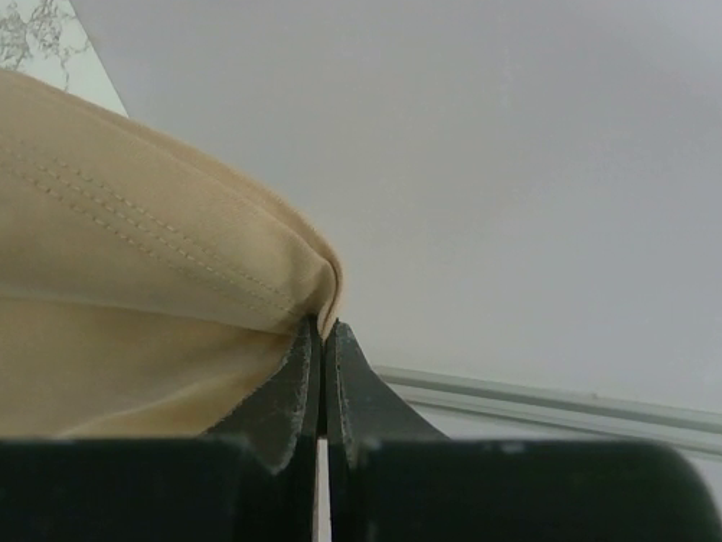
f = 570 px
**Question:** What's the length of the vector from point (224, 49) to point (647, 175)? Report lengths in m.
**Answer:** 0.293 m

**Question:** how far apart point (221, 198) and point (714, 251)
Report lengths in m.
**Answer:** 0.350 m

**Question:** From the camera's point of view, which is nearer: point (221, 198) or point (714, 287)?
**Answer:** Point (221, 198)

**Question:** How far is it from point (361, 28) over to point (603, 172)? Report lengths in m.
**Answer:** 0.179 m

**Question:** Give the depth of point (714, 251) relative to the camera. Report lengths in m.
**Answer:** 0.382 m

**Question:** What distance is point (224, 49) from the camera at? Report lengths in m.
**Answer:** 0.387 m

